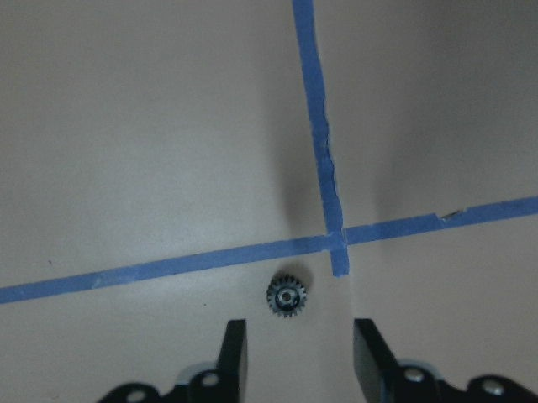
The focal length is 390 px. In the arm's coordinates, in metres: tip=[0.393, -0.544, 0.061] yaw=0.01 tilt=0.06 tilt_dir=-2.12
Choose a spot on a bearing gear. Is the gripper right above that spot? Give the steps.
Bearing gear: at (287, 291)
Spot straight below the gripper: (296, 287)
Error right in the picture ≈ -0.005 m
Error up in the picture ≈ -0.003 m
Picture right, in the arm's axes = (cos(yaw), sin(yaw)) = (cos(0.01), sin(0.01)) = (1.000, 0.010)
Picture up, in the arm's axes = (-sin(yaw), cos(yaw)) = (-0.010, 1.000)
Move = error right · picture right + error up · picture up = -0.005 · (1.000, 0.010) + (-0.003) · (-0.010, 1.000) = (-0.005, -0.003) m
Goal = tip + move = (0.393, -0.544) + (-0.005, -0.003) = (0.388, -0.547) m
Length of the move = √((-0.005)² + (-0.003)²) = 0.006 m
Lined up (within 0.02 m)? 0.006 < 0.02, so yes
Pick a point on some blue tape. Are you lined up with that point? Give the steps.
Blue tape: at (320, 128)
Spot straight below the gripper: (296, 287)
Error right in the picture ≈ 0.014 m
Error up in the picture ≈ 0.088 m
Picture right, in the arm's axes = (cos(yaw), sin(yaw)) = (cos(0.01), sin(0.01)) = (1.000, 0.010)
Picture up, in the arm's axes = (-sin(yaw), cos(yaw)) = (-0.010, 1.000)
Move = error right · picture right + error up · picture up = 0.014 · (1.000, 0.010) + 0.088 · (-0.010, 1.000) = (0.013, 0.088) m
Goal = tip + move = (0.393, -0.544) + (0.013, 0.088) = (0.406, -0.456) m
Length of the move = √(0.013² + 0.088²) = 0.089 m
Lined up (within 0.02 m)? 0.089 ≥ 0.02, so no
